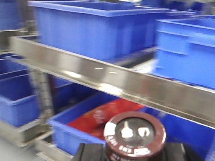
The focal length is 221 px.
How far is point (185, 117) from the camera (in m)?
0.619
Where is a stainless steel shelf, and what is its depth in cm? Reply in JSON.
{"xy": [137, 86], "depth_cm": 67.5}
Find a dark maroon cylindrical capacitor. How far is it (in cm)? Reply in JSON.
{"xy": [135, 153], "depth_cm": 9.8}
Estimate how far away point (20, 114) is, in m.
1.329
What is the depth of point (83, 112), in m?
1.298
